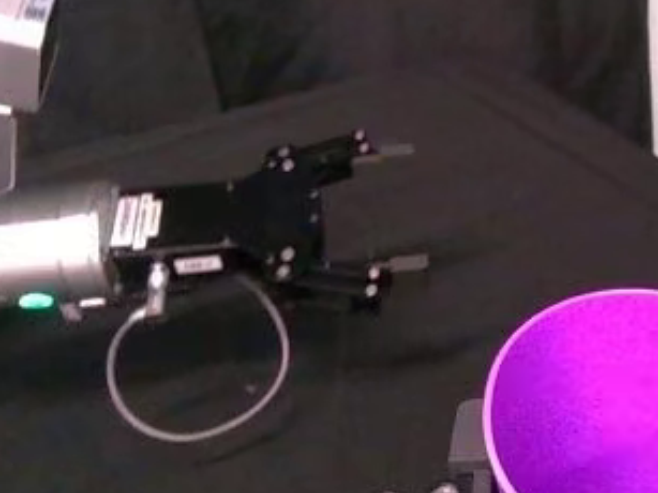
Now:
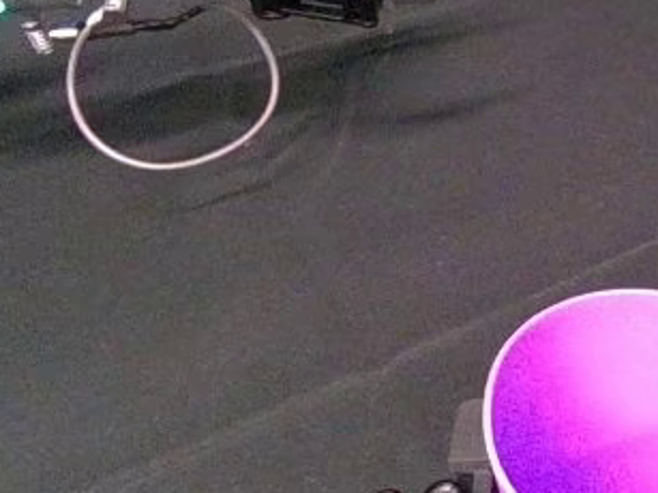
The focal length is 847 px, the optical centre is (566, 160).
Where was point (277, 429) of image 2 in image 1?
out of view
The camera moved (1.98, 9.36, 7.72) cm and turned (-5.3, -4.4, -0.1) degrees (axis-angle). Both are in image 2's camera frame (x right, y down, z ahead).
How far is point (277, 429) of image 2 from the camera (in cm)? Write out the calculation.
Match in image 1: out of view, so can't triangulate
Estimated depth: about 27.3 cm
